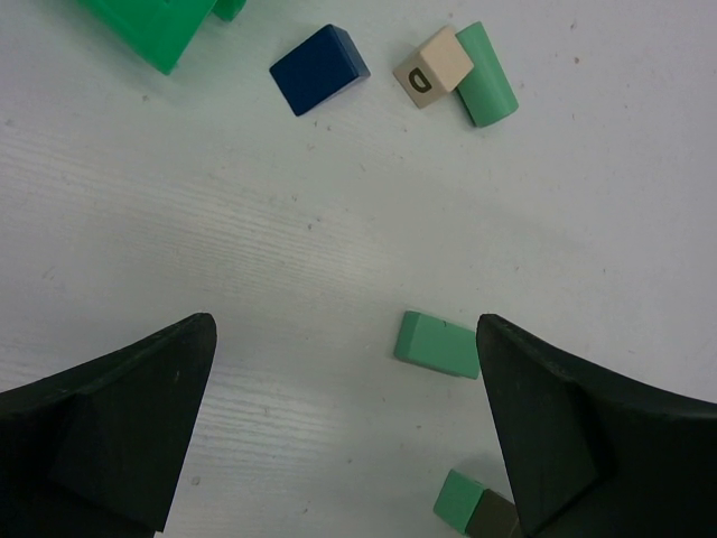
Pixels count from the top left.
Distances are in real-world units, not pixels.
**From pixel (663, 383), how far is pixel (595, 130)?**
10 inches.

**Say how far pixel (261, 274) is from pixel (360, 136).**
4 inches.

**Would you say pixel (590, 164) is behind pixel (360, 136), depth-wise, from the camera's view?**
Yep.

